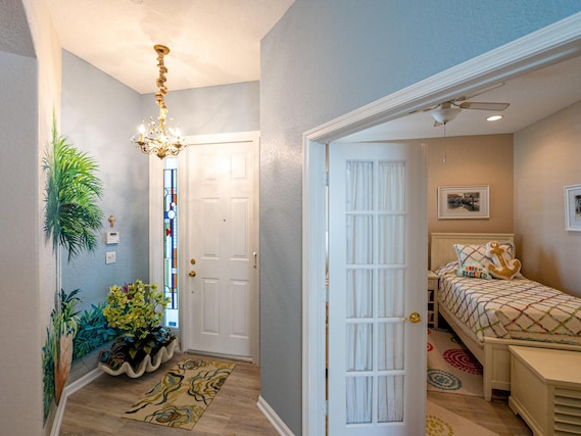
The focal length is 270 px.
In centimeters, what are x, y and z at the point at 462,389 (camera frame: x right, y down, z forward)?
(155, 156, 250)

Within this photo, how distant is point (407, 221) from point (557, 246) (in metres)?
3.14

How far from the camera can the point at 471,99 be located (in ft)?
10.6

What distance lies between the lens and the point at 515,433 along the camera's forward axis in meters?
2.01

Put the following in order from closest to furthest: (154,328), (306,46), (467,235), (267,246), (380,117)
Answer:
1. (380,117)
2. (306,46)
3. (267,246)
4. (154,328)
5. (467,235)

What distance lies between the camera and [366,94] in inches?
52.1

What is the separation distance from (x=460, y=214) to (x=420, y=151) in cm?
336

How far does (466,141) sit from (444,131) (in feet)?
1.82

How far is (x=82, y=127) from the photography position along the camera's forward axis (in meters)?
2.41

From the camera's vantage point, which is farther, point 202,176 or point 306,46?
point 202,176

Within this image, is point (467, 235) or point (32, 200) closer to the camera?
point (32, 200)

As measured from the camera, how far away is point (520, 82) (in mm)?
2698

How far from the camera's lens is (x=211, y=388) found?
2.41 m

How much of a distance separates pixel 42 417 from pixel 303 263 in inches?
67.5

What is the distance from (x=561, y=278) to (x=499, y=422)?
2.37 m

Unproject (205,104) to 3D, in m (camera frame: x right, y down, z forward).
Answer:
(-0.95, -1.26, 2.98)

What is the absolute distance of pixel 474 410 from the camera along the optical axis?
2.23 meters

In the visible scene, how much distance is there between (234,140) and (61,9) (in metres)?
1.58

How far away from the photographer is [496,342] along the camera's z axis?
2.35m

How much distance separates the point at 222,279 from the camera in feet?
9.77

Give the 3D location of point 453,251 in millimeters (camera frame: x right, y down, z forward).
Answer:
(2629, 544, 4450)

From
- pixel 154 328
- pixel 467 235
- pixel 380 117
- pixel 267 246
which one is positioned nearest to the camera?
pixel 380 117

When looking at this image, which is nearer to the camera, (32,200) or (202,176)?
(32,200)
